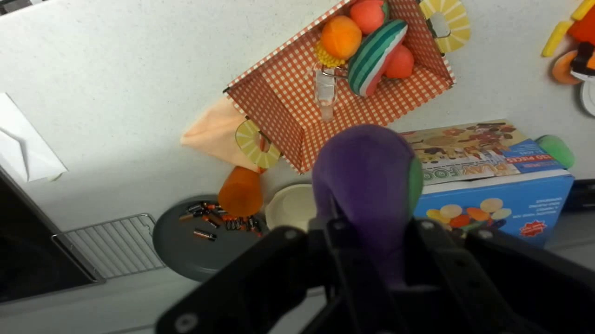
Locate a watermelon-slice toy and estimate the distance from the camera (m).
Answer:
[374,55], 0.460 m

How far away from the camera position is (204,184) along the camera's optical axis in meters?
0.684

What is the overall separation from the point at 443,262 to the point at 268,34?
19.05 inches

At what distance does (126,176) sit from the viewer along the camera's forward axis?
0.669m

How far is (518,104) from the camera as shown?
59.4 cm

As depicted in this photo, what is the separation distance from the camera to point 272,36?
51.8 cm

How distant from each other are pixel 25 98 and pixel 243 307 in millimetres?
675

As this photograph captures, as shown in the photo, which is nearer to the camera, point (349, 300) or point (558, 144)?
point (349, 300)

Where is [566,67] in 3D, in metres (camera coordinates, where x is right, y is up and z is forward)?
(0.418, 0.156, 0.533)

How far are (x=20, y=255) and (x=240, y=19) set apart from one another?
743 millimetres

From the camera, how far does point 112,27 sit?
0.513 meters

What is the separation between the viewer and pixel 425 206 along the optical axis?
48.5 centimetres

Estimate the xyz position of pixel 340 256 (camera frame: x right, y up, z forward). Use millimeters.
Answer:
(12, -26, 100)

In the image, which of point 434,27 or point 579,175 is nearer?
point 434,27

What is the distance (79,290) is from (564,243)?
1.105 metres

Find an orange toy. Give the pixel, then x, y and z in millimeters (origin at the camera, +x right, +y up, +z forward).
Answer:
(341,37), at (57, 174, 455)

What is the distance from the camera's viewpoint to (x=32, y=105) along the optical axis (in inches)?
22.88

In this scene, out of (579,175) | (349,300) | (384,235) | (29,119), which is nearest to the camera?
(349,300)

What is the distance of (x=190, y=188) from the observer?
688 mm
